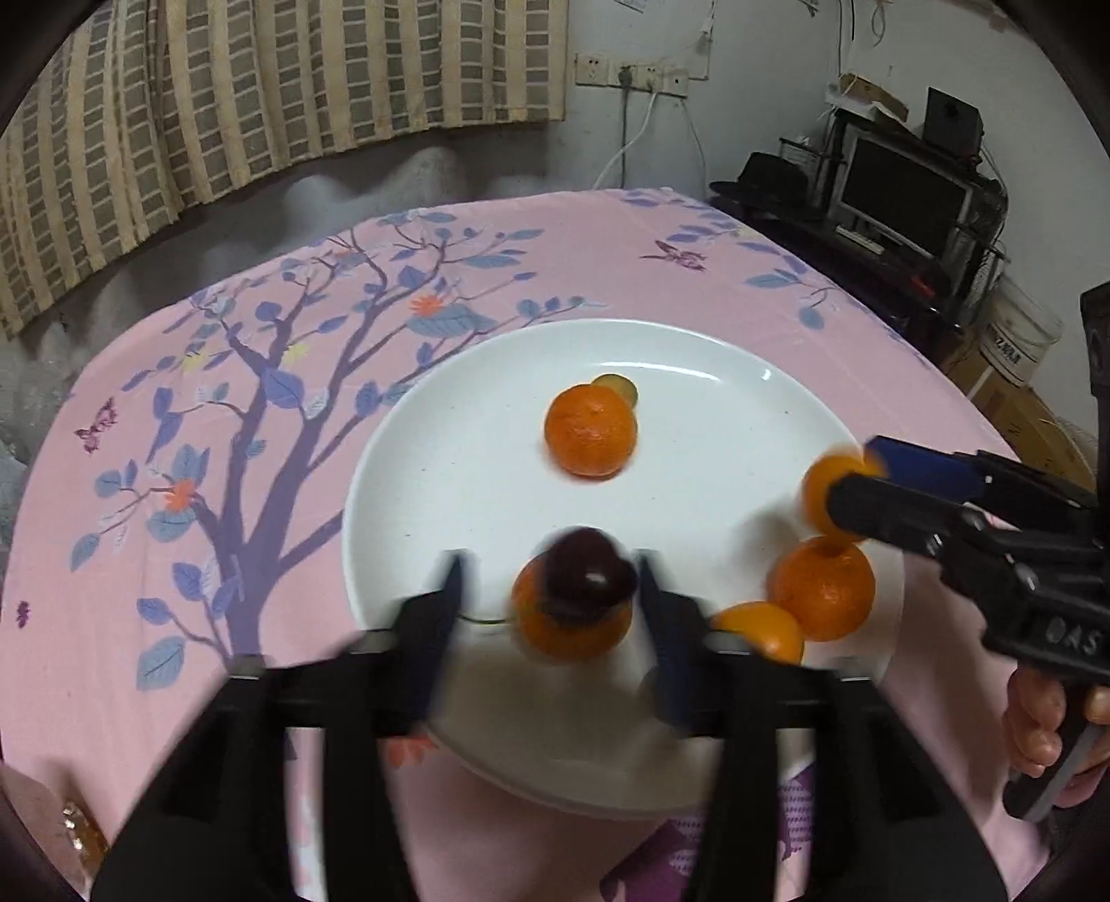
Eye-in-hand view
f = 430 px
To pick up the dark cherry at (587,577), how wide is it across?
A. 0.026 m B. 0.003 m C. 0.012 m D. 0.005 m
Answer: A
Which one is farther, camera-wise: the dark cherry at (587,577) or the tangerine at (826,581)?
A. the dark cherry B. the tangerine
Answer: B
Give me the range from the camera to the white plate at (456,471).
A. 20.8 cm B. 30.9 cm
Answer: A
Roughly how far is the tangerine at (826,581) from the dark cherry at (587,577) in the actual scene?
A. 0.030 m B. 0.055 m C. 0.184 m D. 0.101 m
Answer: D
